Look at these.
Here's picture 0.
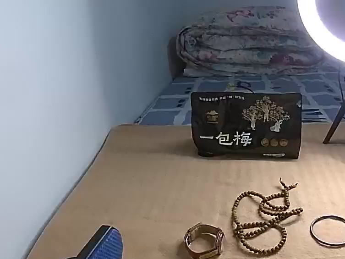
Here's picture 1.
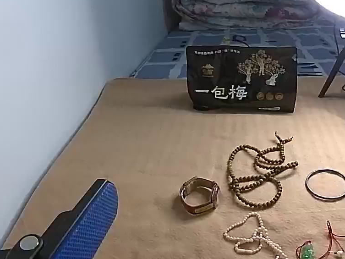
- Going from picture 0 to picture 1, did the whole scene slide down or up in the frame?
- Up
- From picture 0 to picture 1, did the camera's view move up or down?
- Down
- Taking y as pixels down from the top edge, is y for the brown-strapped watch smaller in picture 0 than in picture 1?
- No
